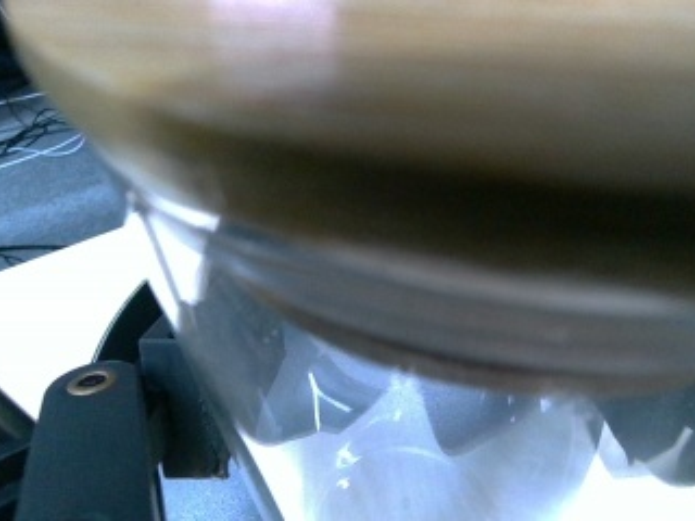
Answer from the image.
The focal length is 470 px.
The distance from the camera to the point at x=81, y=287 is 0.33m.
The distance from the camera to the point at x=31, y=142 is 1.74m.
The distance from the camera to the point at x=59, y=181 is 1.56m.
The distance from the camera to the point at x=18, y=257 is 1.31m.
